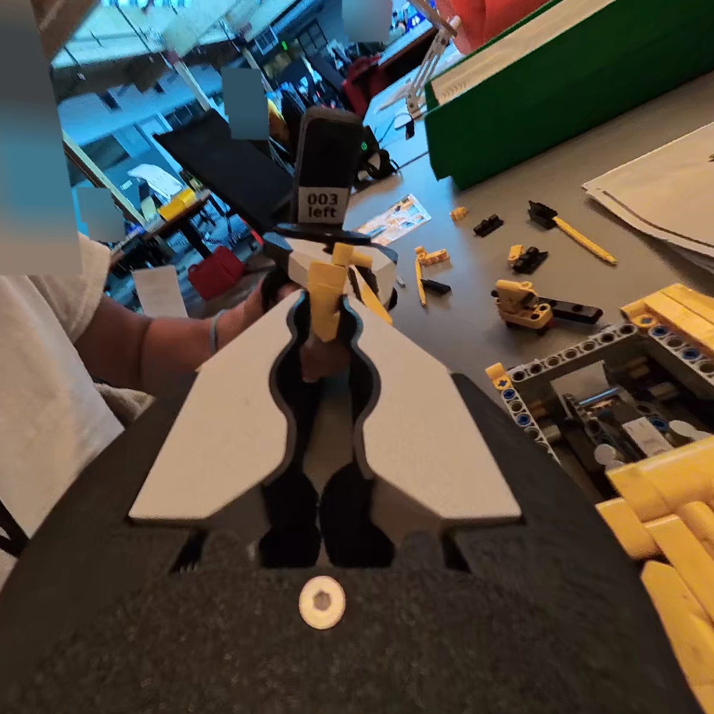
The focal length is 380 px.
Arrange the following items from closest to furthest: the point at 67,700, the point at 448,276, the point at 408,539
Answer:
1. the point at 67,700
2. the point at 408,539
3. the point at 448,276

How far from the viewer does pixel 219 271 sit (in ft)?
10.575

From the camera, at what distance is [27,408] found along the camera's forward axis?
0.877ft

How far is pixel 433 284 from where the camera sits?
1.150 feet

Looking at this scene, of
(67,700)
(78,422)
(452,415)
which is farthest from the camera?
(78,422)

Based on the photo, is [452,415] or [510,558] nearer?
[510,558]

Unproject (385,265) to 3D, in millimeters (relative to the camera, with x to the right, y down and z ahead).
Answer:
(16, -52, 213)

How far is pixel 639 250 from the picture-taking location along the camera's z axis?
0.265 metres

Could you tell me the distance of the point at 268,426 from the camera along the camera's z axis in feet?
0.263

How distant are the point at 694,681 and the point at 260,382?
0.111 meters

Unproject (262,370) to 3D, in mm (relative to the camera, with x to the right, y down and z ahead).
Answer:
(-24, 3, 94)

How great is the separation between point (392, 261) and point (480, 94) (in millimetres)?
290

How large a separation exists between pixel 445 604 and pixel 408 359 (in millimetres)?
58

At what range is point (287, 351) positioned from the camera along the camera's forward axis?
0.332 feet

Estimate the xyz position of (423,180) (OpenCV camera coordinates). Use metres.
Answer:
(0.099, -0.268, 0.574)

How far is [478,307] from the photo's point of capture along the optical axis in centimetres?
30.8

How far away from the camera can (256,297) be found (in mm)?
323

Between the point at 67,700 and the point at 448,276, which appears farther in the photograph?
the point at 448,276

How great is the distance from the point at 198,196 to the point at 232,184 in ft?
8.378

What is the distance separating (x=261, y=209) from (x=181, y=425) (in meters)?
1.155

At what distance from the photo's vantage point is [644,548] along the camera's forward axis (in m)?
0.107

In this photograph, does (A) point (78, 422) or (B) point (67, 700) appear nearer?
(B) point (67, 700)

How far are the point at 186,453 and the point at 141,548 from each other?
18 millimetres
